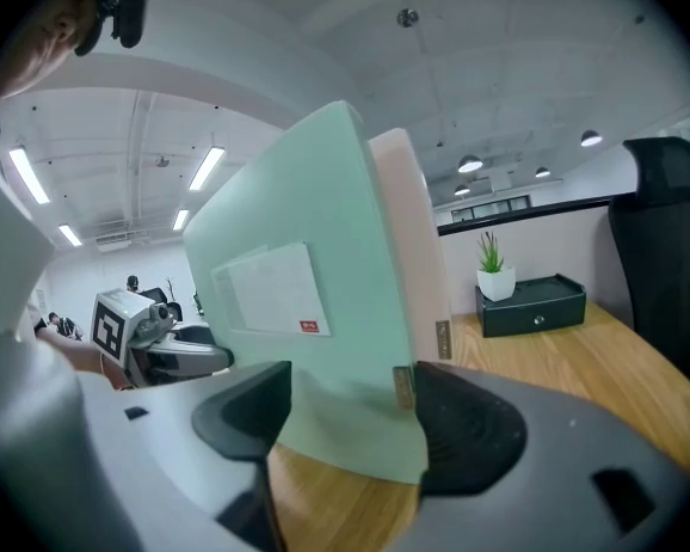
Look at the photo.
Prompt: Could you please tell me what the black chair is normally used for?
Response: Sitting on.

Prompt: Estimate depth: the spot at <398, 112>. (Unit: cm)
Response: Roughly 253.4 cm from the viewpoint.

Prompt: From the spot at <398, 112>, how far is the point located at <268, 288>? (Unit: cm)
Response: About 399.3 cm, straight-line.

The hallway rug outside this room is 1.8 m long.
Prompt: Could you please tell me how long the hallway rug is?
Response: 1.8 m.

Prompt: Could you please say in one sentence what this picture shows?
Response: A gripper's jaws are positioned around the edge of a pale green folder-like item standing on a wooden desk in an office.

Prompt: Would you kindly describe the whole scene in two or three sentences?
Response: This is a wide-angle view of a bright office with a white ceiling and several lights. In front, dark-tipped gripper jaws are at a pale green folder-like item, with a pale pink one beside it, on a wooden desk. A small potted plant sits on a dark box to the right near a black chair, and another gripper-like device with a black and white square marker is on the left.

Prompt: Depth of the point located at <268, 288> from the viewer? (Unit: cm)
Response: 10.8 cm.

